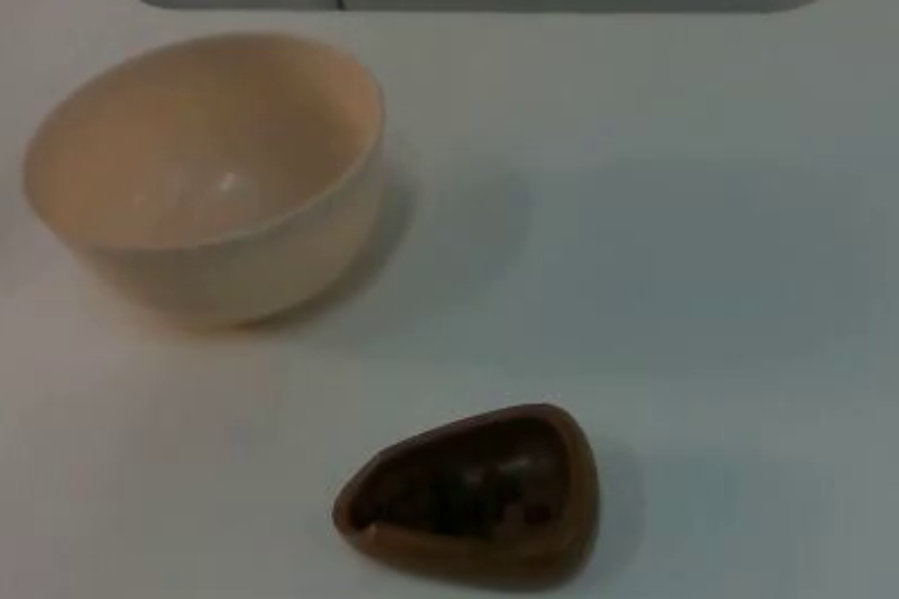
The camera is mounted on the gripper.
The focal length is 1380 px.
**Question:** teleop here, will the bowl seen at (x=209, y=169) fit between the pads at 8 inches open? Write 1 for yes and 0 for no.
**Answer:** 1

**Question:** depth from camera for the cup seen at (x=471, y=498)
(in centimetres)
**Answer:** approx. 49.8 centimetres

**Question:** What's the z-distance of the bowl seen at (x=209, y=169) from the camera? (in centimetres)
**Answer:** approx. 62.6 centimetres

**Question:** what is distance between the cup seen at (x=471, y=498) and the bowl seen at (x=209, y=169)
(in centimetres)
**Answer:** approx. 23.7 centimetres

